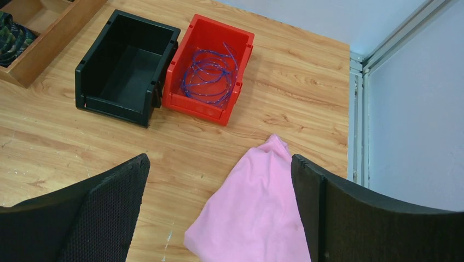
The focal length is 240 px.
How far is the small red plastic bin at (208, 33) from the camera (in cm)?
45.8
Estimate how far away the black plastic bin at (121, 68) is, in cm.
42.6
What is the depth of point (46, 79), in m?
0.421
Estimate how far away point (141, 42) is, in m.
0.456
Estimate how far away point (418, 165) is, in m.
0.407
